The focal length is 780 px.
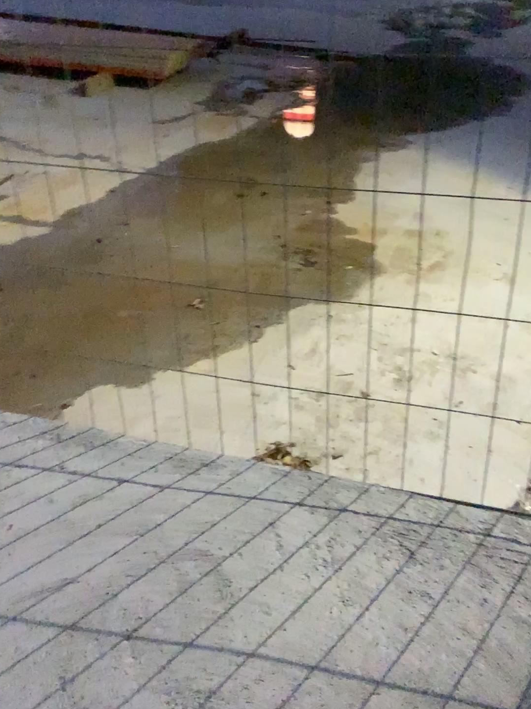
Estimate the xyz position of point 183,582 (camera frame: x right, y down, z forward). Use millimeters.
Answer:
(-186, 519, 1819)

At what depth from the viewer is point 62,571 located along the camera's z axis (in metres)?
1.87

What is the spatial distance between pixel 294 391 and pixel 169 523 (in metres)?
0.98

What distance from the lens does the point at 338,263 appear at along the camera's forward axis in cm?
370

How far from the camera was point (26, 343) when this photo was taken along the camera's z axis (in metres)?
3.21

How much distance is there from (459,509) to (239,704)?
2.39 ft

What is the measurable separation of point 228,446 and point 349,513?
0.83 metres

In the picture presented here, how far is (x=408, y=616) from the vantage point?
170 cm

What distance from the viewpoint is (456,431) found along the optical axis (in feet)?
8.71

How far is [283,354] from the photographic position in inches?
120

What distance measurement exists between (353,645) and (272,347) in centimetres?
159

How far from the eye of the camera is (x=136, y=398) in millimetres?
2819

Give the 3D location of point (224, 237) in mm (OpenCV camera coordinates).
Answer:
(-211, -605, 4001)

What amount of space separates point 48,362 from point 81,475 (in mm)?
1012

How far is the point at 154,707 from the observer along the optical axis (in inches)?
61.8

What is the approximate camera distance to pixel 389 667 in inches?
63.1

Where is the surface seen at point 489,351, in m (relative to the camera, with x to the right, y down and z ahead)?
(0.87, -0.01, 3.04)
